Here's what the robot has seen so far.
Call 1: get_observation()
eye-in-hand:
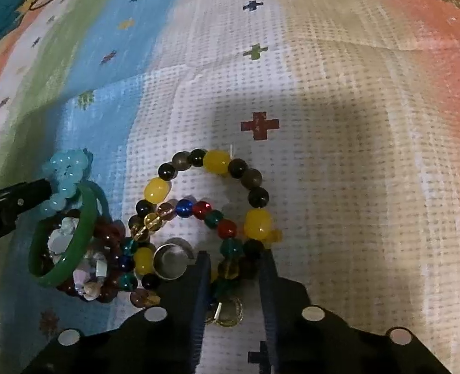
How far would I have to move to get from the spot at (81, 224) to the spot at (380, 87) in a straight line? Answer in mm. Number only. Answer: 183
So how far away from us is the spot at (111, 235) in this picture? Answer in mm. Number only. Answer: 149
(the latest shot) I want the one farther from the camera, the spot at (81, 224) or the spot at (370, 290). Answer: spot at (81, 224)
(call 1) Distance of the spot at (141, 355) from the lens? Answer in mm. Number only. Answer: 61
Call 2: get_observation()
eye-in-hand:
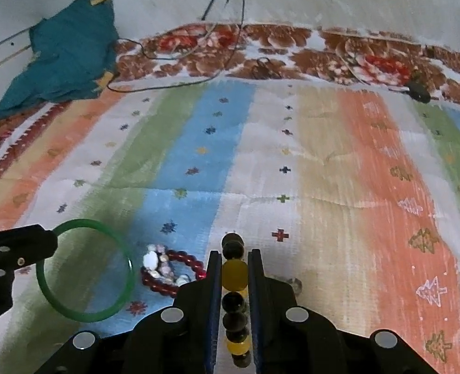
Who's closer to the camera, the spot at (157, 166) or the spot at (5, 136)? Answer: spot at (157, 166)
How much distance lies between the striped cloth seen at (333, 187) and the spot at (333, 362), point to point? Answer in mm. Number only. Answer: 352
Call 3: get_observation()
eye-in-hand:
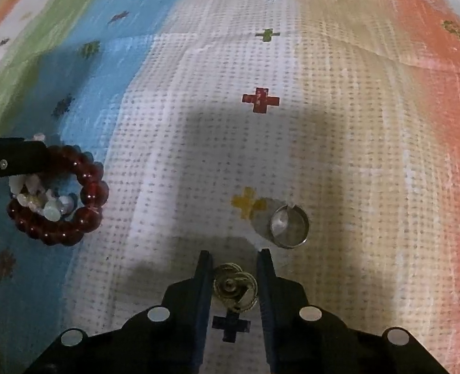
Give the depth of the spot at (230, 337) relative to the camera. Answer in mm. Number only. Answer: 107
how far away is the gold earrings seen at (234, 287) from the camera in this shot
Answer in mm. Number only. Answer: 116
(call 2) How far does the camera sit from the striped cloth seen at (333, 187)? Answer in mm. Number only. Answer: 383
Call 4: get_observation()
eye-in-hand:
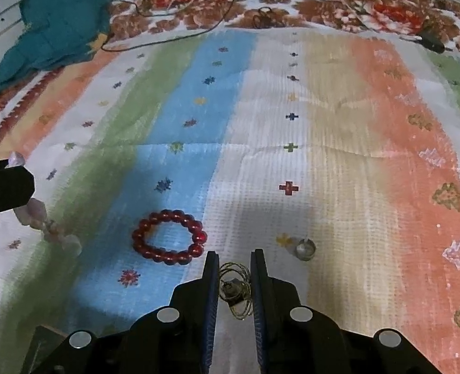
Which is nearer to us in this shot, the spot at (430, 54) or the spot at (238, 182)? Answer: spot at (238, 182)
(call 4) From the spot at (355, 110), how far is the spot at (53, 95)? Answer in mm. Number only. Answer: 614
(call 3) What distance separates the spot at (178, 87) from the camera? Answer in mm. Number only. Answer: 162
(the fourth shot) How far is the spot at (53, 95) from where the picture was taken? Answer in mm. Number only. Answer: 539
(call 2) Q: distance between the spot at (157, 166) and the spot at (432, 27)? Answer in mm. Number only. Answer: 989
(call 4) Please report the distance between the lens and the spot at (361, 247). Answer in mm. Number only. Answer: 239
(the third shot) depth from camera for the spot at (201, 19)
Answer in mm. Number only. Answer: 194
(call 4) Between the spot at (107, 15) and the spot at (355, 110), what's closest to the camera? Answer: spot at (355, 110)
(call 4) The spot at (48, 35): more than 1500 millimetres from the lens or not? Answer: No.
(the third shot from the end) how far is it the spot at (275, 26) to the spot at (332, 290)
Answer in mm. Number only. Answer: 849
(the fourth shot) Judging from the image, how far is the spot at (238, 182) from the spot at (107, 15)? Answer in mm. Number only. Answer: 851
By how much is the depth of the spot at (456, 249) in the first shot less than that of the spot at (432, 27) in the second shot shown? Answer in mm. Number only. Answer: 587
